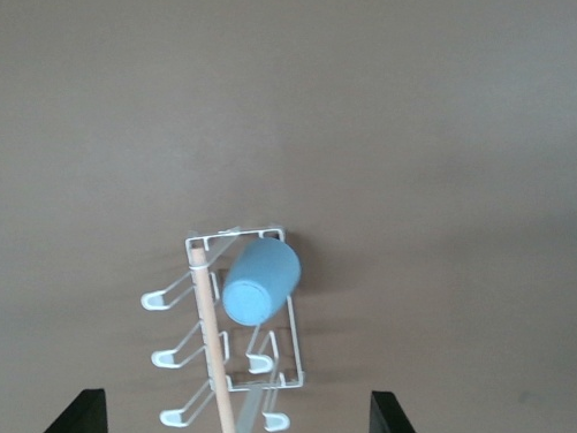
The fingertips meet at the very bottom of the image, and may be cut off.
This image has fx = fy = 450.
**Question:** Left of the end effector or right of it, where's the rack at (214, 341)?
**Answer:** left

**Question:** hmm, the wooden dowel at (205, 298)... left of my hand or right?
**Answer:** left

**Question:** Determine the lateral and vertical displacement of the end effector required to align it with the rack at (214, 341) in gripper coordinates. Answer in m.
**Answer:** 0.042 metres left, 0.057 metres down

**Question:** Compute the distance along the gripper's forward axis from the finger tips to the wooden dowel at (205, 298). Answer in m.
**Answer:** approximately 0.280 metres

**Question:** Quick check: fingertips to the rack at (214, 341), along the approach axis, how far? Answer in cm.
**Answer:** approximately 28.5 centimetres

